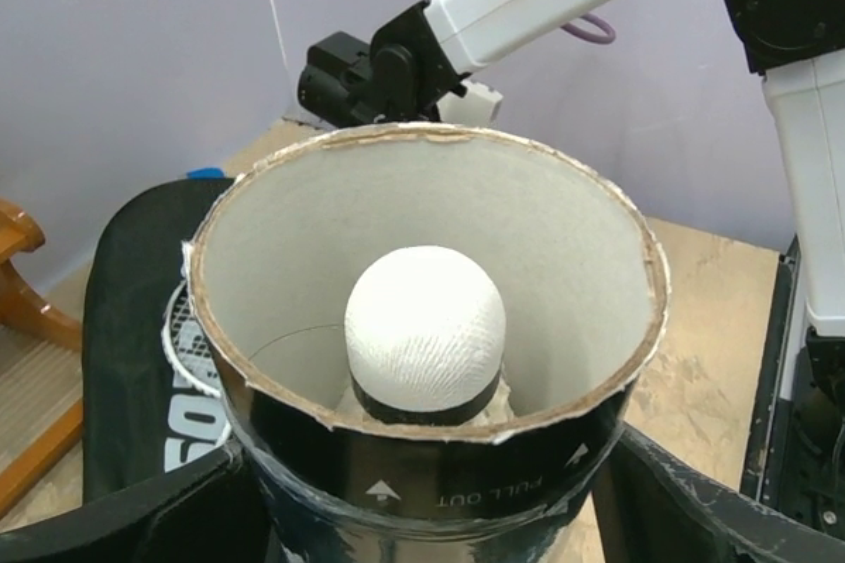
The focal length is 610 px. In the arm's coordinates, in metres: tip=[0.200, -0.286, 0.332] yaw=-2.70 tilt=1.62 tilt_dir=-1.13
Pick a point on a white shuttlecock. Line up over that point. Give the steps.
White shuttlecock: at (426, 319)
Where the gripper would land: (451, 434)
Error right in the picture: about -0.001 m
Error up in the picture: about -0.017 m, after correcting for the viewing angle (in raw pixels, the point is above the landing spot)
Picture right, in the arm's axes = (cos(yaw), sin(yaw)) = (cos(-2.70), sin(-2.70)) = (-0.904, -0.427)
Picture up, in the arm's axes = (-sin(yaw), cos(yaw)) = (0.427, -0.904)
Move = error right * picture right + error up * picture up = -0.001 * (-0.904, -0.427) + (-0.017) * (0.427, -0.904) = (-0.006, 0.016) m
New position = tip + move = (0.200, -0.286) + (-0.006, 0.016) = (0.194, -0.270) m
Length of the move = sqrt((-0.006)^2 + 0.016^2) = 0.017 m
Lined up to begin with (within 0.02 m)? 0.017 < 0.02, so yes
